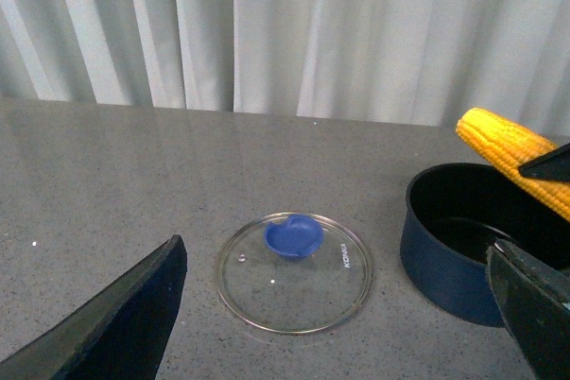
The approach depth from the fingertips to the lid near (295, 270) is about 23 cm.
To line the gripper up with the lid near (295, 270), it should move 1 cm to the left and 23 cm down.
